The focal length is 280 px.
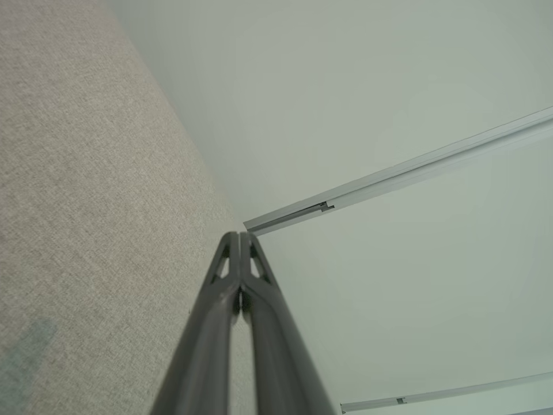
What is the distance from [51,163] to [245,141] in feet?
1.692

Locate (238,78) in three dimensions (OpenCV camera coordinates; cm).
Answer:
(-7.9, -26.3, 57.0)

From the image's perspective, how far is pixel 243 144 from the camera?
644mm

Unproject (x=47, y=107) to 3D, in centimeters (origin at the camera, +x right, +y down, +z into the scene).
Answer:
(-13.6, -6.0, 15.1)

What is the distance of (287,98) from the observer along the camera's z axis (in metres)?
0.586

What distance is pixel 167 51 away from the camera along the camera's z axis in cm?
54.4

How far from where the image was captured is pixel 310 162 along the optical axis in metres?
0.663

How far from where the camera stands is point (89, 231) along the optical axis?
0.153m

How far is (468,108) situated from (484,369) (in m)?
0.856

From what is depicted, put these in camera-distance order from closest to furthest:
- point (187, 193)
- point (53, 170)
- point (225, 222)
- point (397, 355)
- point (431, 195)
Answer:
point (53, 170) → point (187, 193) → point (225, 222) → point (431, 195) → point (397, 355)

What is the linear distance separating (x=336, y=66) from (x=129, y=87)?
16.77 inches

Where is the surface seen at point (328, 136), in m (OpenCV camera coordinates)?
(0.109, -0.152, 0.626)

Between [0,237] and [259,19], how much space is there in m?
0.548

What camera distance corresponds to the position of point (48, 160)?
0.142 meters

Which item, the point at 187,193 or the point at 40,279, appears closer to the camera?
the point at 40,279

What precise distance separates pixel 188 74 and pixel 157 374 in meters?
0.564

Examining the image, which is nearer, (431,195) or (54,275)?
(54,275)

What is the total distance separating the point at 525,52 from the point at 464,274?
0.519m

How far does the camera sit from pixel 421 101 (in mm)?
579

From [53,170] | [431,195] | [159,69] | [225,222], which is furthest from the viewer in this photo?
[431,195]

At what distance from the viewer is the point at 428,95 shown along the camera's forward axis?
572mm

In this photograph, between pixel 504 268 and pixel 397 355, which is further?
pixel 397 355

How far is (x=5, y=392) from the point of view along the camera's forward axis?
3.80 inches
